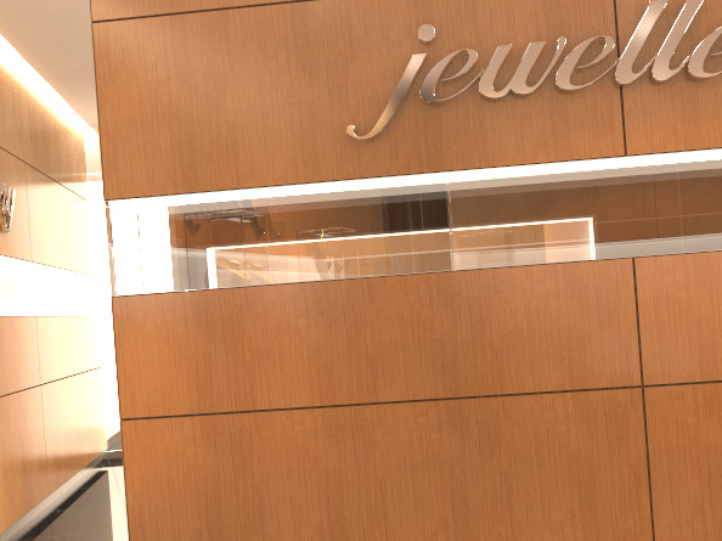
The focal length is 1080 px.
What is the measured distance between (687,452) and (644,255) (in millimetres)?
798

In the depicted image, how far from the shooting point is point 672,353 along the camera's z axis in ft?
14.0

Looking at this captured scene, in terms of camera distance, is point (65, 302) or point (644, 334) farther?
point (65, 302)

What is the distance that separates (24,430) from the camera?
24.3 feet

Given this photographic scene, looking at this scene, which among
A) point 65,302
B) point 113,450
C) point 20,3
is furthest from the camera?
point 113,450

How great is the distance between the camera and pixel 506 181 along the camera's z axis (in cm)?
435

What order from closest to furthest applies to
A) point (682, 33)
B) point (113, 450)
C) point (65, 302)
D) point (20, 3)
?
point (682, 33)
point (20, 3)
point (65, 302)
point (113, 450)

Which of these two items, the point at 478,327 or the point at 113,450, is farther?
the point at 113,450

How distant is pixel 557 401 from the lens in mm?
4303

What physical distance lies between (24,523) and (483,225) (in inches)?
181

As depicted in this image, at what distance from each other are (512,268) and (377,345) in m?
0.63

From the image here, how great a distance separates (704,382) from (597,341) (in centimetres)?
45

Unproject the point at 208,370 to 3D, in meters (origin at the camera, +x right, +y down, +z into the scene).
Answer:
(-0.63, 0.41, 4.46)

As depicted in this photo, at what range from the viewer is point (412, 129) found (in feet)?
14.4

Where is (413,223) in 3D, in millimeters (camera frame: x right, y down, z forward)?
(215, -192, 4389)

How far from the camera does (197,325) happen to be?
176 inches

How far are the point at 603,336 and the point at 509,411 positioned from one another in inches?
18.9

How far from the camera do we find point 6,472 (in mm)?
6832

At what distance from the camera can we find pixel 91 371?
404 inches

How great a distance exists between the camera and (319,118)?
14.5 ft

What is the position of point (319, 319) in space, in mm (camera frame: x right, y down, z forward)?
(-172, 200, 4414)

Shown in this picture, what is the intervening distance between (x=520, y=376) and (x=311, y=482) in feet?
3.14
